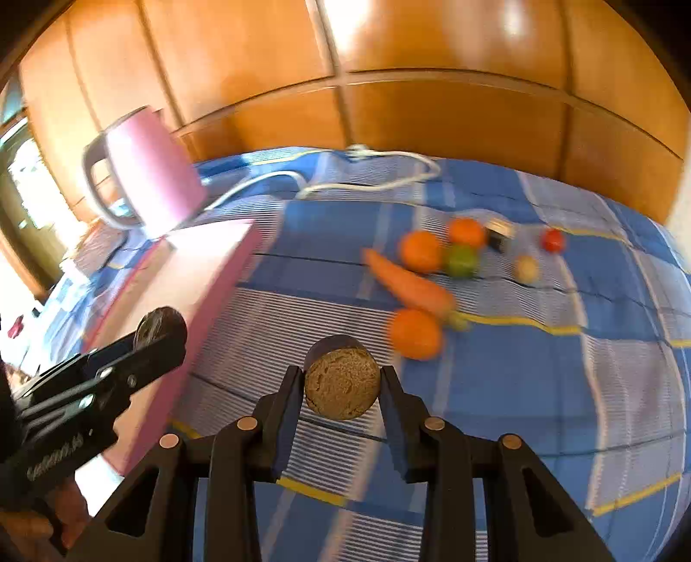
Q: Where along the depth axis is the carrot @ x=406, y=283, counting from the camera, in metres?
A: 0.211 metres.
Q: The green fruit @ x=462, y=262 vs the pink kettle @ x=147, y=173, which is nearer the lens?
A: The green fruit.
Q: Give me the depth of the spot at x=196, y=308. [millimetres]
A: 208 millimetres.
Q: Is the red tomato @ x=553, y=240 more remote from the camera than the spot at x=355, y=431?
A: Yes.
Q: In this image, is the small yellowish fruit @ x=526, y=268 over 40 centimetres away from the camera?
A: No.
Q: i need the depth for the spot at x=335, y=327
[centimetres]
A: 21.9 centimetres.
